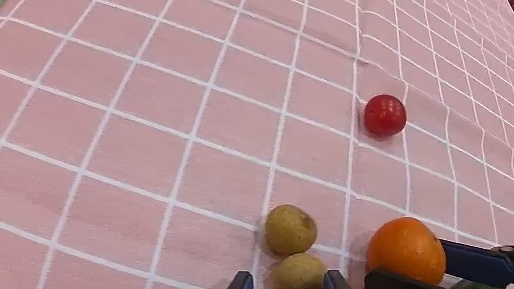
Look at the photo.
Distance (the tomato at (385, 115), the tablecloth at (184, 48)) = 13.5 centimeters
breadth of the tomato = 3.2 centimeters
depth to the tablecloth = 22.3 centimeters
